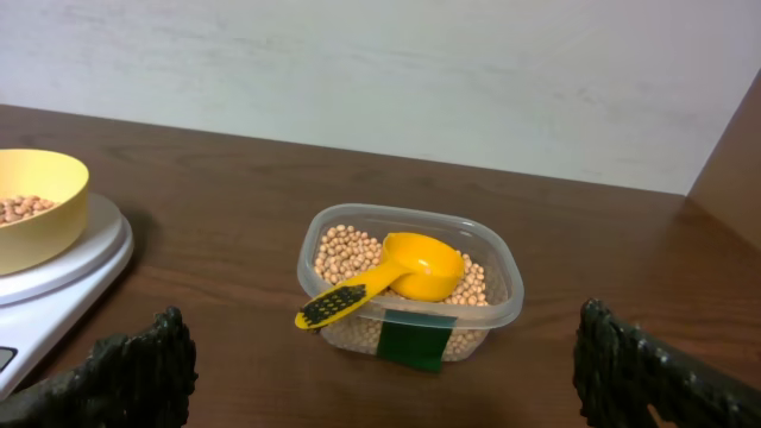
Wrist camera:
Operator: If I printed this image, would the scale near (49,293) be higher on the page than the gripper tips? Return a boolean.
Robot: True
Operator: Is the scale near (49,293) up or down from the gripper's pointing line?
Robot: Down
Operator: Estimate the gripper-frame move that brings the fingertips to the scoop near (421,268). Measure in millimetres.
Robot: Right: 32 millimetres, down: 84 millimetres, forward: 170 millimetres
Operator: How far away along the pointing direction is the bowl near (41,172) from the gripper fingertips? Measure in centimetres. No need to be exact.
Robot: Roughly 22 centimetres
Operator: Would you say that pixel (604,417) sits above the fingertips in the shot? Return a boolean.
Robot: False
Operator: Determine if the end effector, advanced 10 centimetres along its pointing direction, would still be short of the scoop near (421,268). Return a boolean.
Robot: True
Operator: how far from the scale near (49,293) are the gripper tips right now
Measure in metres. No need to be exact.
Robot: Roughly 0.29 metres
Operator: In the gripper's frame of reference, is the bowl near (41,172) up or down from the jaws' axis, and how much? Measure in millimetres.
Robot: Down: 28 millimetres
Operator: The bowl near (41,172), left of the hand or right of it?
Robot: Left
